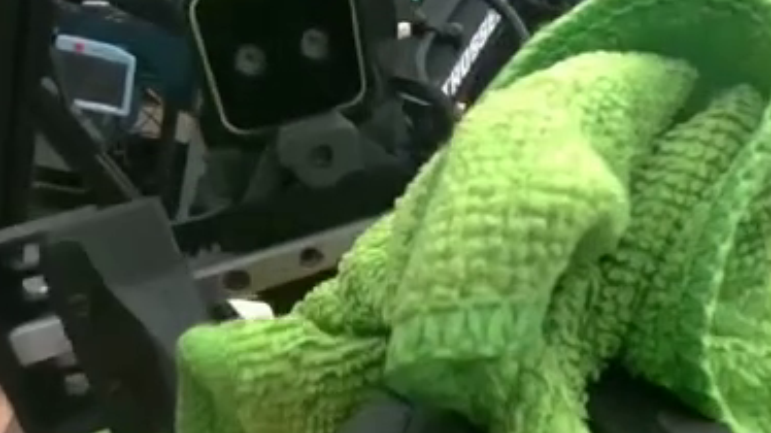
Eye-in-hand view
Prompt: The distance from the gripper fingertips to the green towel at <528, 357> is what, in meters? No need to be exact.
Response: 0.04 meters

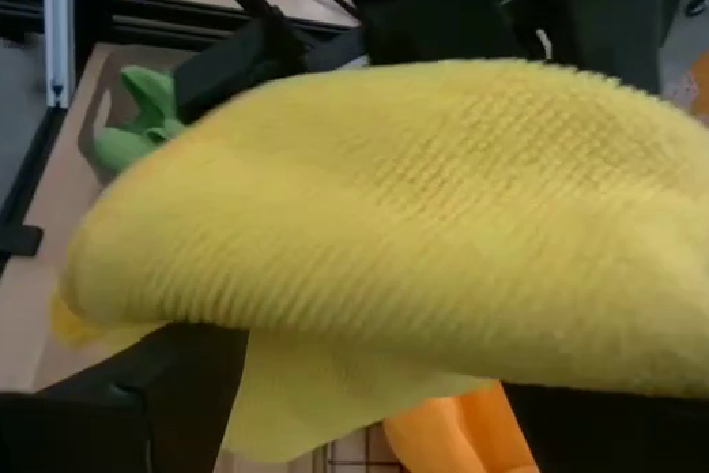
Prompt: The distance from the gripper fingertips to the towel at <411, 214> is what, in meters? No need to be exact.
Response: 0.05 meters

